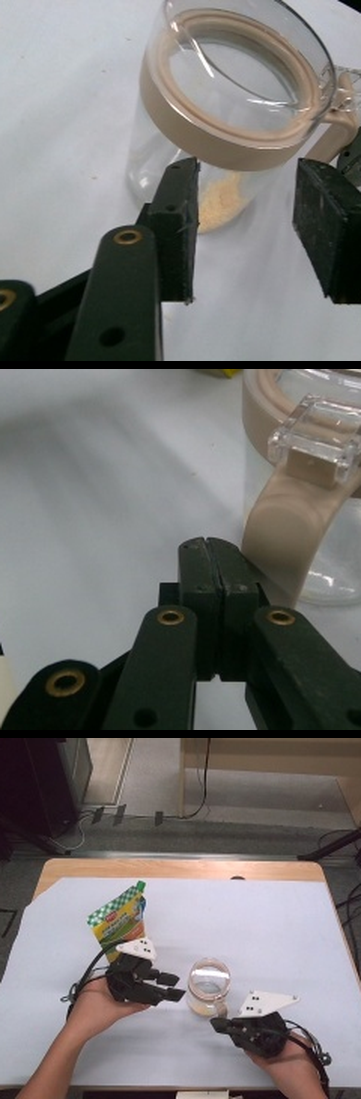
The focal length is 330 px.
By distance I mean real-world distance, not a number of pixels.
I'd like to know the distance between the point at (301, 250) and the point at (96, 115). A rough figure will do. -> 16 centimeters.
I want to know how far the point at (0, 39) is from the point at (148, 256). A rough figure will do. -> 23 centimeters.
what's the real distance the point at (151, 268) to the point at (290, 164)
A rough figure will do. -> 20 centimeters.
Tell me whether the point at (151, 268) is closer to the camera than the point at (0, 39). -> Yes.
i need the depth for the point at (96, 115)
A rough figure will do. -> 22 centimeters.
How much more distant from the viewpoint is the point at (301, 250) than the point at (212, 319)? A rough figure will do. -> 3 centimeters.
